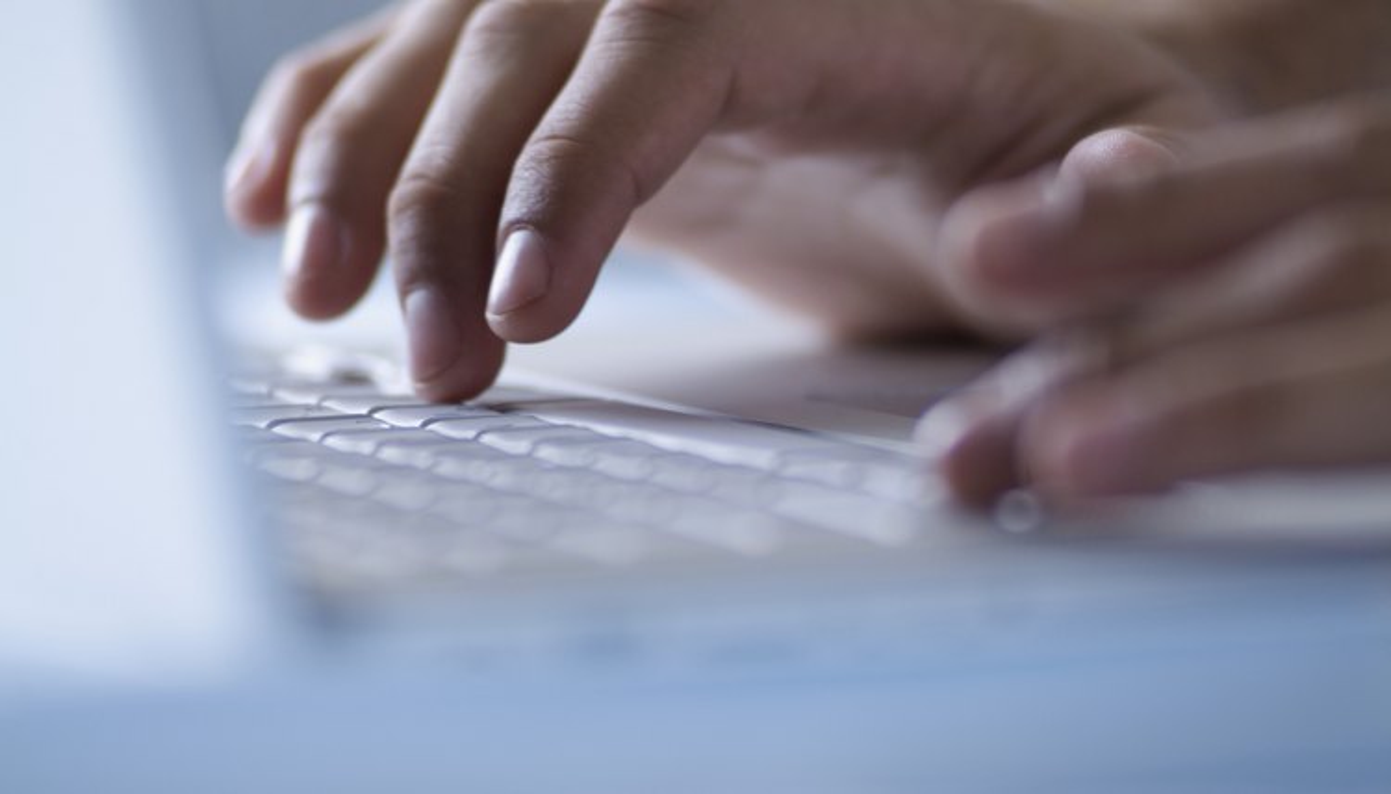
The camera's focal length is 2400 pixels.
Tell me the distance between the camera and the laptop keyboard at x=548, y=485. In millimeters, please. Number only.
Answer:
389
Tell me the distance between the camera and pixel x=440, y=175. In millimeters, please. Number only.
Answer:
567
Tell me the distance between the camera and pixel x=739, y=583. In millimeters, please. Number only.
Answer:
335
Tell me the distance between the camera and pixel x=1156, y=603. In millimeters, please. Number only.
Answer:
340
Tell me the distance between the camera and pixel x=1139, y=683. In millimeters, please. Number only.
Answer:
377
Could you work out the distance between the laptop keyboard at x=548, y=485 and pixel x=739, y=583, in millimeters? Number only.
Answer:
63
